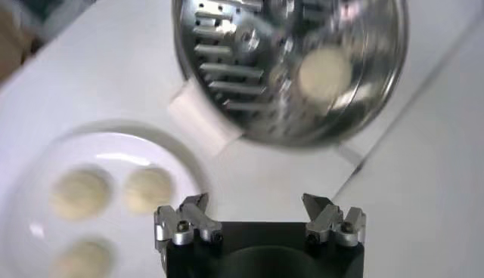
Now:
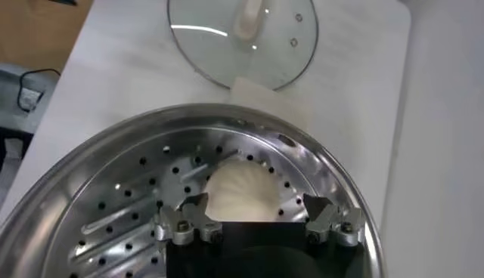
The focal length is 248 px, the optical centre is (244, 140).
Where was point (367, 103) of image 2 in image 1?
[415, 20]
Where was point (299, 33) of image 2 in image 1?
out of view
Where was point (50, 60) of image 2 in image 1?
out of view
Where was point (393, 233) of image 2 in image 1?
[396, 123]
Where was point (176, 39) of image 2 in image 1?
out of view
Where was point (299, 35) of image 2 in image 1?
out of view
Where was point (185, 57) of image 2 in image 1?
out of view
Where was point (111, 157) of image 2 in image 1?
out of view
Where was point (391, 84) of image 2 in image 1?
[440, 14]
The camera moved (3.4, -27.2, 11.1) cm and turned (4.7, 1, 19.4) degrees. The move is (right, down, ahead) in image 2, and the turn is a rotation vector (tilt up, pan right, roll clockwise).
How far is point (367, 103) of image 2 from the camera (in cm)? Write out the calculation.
In image 1: (415, 20)
Lens distortion: small
Corrected for the turn = (415, 20) rotated by (-4.7, -1, -19.4) degrees = (358, -1)
Shift in y = -1 - 103 = -104 px
Pixels from centre = -1 - 140 = -141 px
Depth = (focal length * move down - pixels from centre * move ahead) / shift = (248 * (-27.2) - (-141) * 11.1) / (-104) = (-6745.6 - (-1565.1)) / (-104) = -5180.5 / (-104) = 49.8 cm
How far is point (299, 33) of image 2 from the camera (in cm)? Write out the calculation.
In image 1: out of view, so can't triangulate
Depth by eye ~ 46.8 cm
